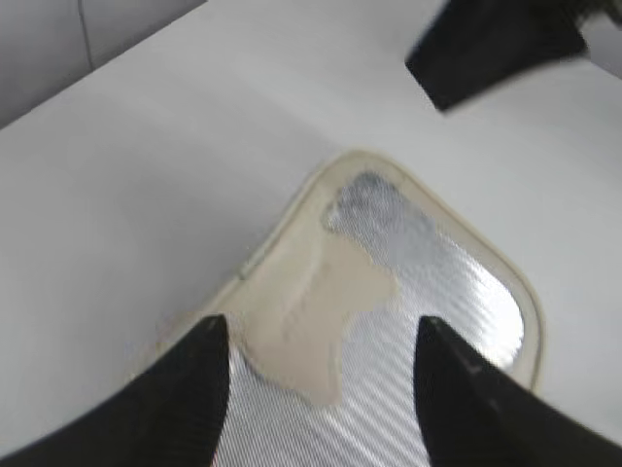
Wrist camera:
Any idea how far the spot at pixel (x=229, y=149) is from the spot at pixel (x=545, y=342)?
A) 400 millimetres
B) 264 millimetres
B
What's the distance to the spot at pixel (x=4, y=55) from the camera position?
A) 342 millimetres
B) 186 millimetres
A
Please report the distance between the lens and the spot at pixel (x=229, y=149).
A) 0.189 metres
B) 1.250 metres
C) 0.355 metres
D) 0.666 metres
C
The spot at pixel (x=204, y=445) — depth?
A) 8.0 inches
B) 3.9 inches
B
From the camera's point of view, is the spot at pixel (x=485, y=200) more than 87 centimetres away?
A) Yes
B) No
B
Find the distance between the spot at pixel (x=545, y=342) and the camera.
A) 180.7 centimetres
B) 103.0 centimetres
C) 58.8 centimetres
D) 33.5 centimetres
D
